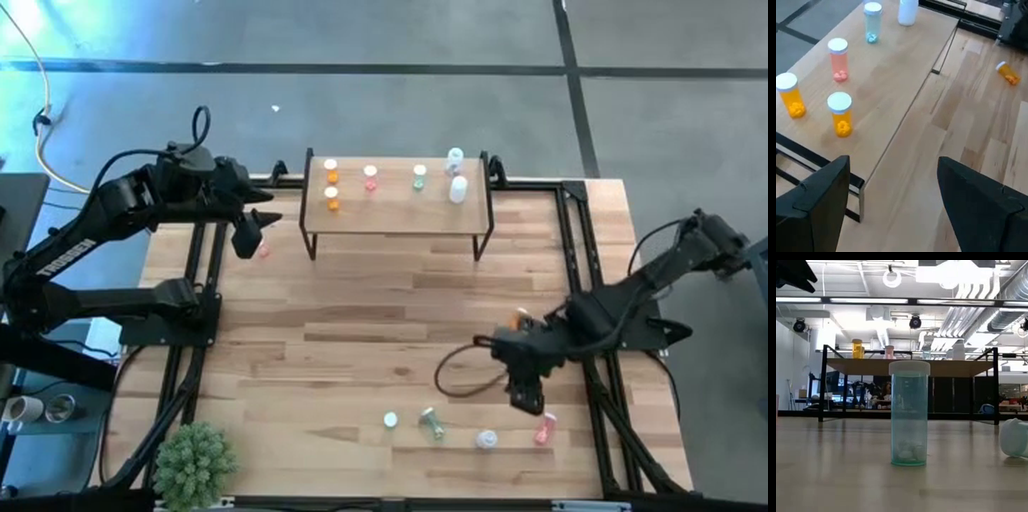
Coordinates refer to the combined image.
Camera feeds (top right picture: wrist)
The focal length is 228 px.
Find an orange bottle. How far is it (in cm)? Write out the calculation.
Pixel: (1007, 72)
Edges: (998, 63), (1017, 83)
Apparent size = √((1017 − 998)² + (83 − 63)²) = 28 px
Real size ≈ 6.7 cm
Depth = focal length × real size / apparent size = 228 × 6.7 / 28 = 54.6 cm
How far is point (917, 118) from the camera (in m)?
0.501
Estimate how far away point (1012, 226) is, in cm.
5.8
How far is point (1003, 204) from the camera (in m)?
0.063
